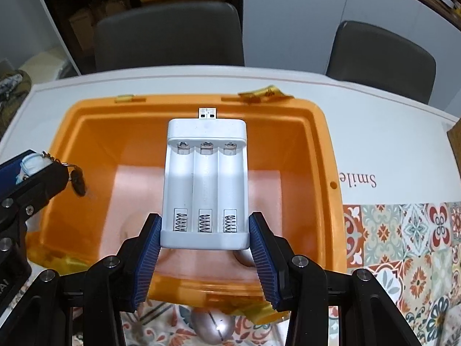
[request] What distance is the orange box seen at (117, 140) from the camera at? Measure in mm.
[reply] About 282 millimetres
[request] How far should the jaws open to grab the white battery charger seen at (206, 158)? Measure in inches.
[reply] About 1.8 inches
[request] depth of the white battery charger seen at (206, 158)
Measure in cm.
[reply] About 13.1 centimetres
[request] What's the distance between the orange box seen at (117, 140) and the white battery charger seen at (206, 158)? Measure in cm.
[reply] About 19.3 centimetres
